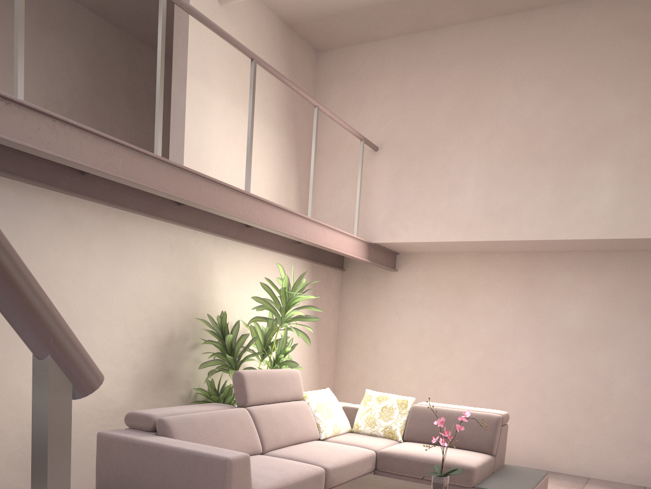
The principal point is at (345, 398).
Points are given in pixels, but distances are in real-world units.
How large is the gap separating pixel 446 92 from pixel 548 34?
99cm

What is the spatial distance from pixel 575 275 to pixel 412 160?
2002 millimetres

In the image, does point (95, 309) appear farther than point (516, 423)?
No

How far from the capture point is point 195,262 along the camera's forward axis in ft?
15.8

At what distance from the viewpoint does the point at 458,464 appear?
4.21 meters

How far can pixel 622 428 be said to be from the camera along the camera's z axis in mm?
5647

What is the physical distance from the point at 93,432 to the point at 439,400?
3747mm

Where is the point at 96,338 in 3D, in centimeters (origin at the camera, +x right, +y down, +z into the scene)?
(-175, -42, 406)

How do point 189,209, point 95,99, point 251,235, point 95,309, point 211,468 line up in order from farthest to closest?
point 95,99
point 251,235
point 189,209
point 95,309
point 211,468

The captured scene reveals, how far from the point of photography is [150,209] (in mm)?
4329

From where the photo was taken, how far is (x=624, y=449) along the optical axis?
5.65m

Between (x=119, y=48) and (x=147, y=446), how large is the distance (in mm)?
5021

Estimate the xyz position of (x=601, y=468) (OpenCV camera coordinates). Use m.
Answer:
(2.57, 0.70, 5.76)

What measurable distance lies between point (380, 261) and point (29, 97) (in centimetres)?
365

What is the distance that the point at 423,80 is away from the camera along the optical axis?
569cm

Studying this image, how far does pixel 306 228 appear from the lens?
4965mm

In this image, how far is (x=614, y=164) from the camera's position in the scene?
4933 millimetres

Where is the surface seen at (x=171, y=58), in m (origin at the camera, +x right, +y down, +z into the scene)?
(-1.99, -3.89, 6.61)

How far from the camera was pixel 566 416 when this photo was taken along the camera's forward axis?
5.89m

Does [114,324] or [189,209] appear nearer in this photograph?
[114,324]

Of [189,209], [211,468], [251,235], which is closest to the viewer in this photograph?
[211,468]

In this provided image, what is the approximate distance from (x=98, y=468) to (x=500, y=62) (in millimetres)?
4945

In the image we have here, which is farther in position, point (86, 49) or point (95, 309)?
point (86, 49)
